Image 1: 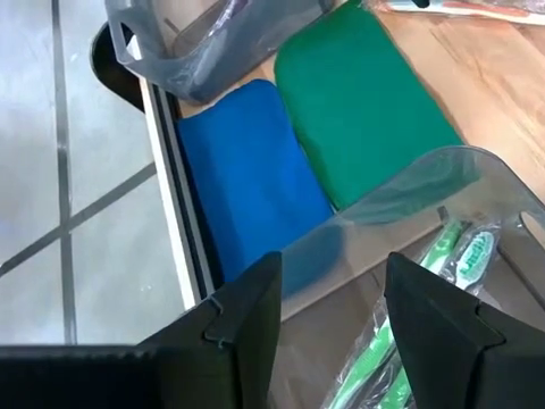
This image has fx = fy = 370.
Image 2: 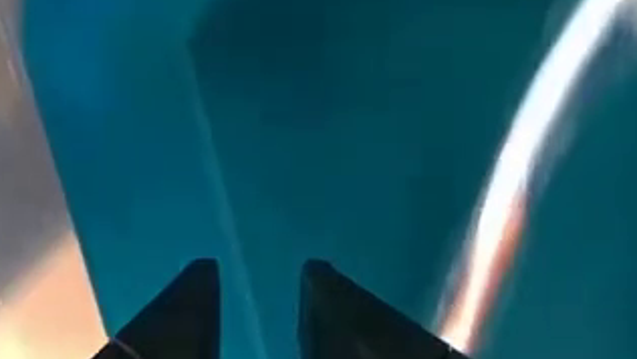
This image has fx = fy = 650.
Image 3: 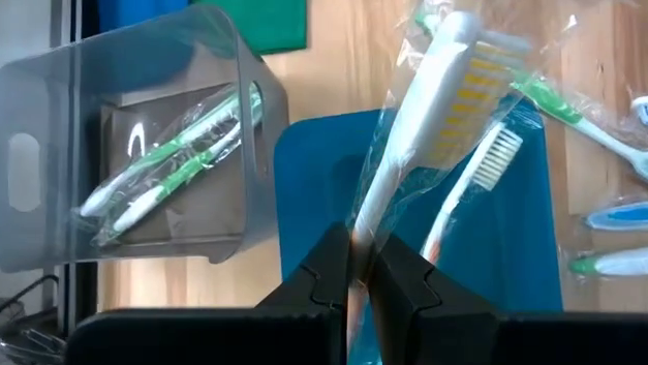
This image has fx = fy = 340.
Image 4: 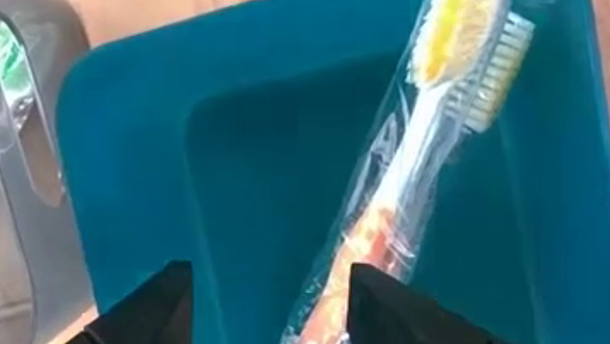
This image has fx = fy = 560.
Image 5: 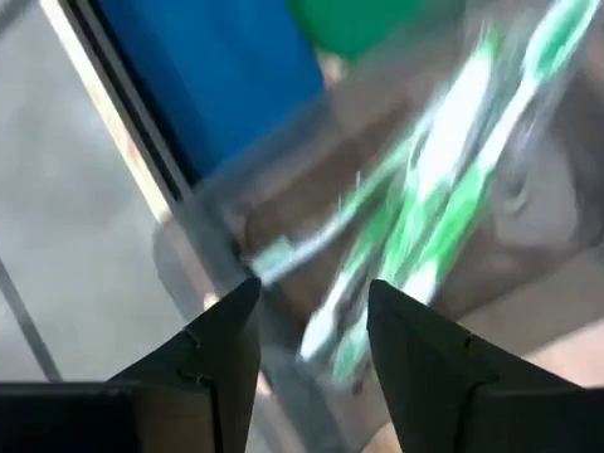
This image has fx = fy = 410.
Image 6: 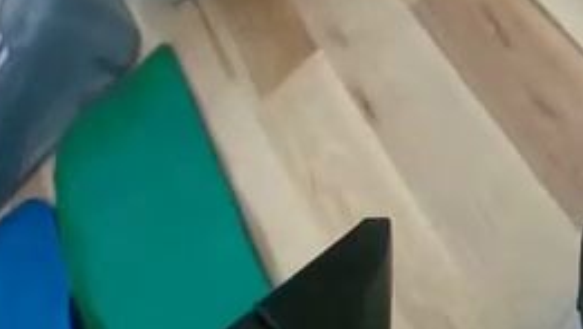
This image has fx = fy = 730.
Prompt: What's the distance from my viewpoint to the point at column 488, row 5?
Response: 293 millimeters.

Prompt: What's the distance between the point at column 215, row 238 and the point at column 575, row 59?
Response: It's about 181 millimeters.

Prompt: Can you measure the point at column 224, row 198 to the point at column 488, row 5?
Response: Estimated: 150 millimeters.

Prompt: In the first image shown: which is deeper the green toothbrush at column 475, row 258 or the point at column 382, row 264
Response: The point at column 382, row 264 is the more distant one.

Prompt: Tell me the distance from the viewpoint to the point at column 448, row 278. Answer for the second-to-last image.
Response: Somewhere near 235 millimeters.

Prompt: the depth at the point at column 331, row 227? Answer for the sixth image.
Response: Somewhere near 311 millimeters.

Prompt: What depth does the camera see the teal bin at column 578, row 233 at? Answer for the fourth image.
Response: 156 millimeters or so.

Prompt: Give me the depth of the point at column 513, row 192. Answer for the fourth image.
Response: It's about 190 millimeters away.

